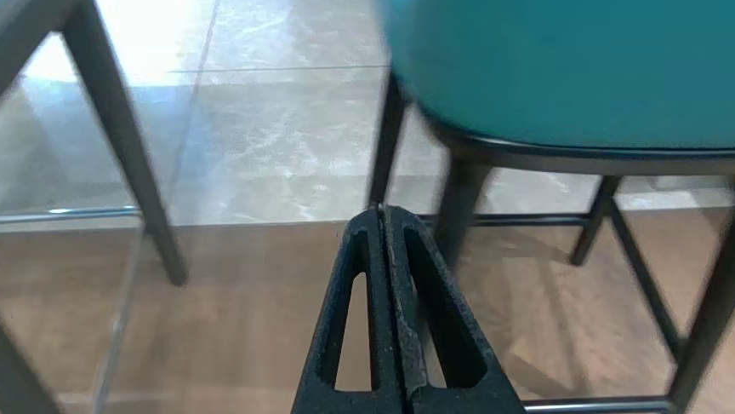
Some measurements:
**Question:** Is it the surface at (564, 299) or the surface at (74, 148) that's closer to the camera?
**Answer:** surface at (564, 299)

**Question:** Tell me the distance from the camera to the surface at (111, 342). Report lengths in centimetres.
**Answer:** 86.0

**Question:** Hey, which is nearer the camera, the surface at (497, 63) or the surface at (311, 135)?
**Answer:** surface at (497, 63)

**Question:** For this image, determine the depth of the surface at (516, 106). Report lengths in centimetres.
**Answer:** 35.0

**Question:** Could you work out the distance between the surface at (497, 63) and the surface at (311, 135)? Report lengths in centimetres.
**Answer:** 100.5

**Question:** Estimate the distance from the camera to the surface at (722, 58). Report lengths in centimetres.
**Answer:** 31.3

